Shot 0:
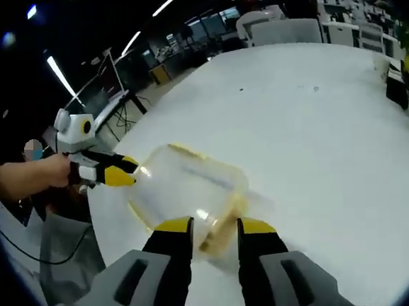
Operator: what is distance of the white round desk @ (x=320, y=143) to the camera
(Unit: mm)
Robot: 181
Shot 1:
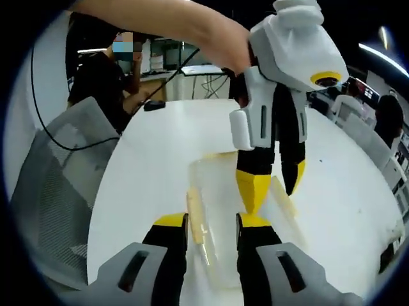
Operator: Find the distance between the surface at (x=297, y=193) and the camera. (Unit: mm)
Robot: 228
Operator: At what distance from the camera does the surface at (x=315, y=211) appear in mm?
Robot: 192
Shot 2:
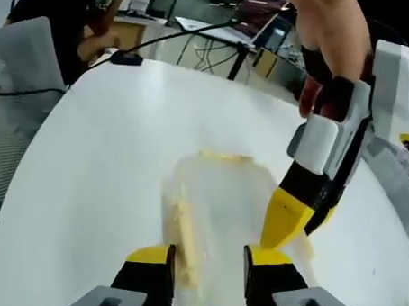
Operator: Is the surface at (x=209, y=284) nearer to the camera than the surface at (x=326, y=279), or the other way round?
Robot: surface at (x=209, y=284)
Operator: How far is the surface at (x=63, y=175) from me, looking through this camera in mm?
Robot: 179
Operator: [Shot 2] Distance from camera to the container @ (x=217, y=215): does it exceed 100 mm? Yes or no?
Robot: Yes
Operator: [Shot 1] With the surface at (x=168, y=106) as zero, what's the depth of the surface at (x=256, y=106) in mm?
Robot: -450
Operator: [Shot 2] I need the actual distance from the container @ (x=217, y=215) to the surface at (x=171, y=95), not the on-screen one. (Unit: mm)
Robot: 289
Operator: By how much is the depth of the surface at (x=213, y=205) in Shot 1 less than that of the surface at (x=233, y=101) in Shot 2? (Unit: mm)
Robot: 295
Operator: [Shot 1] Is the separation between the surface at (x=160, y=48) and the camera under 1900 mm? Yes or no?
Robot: No
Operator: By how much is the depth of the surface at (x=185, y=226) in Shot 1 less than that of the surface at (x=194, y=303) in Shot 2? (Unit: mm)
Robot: 45
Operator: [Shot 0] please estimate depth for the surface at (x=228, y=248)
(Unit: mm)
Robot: 158
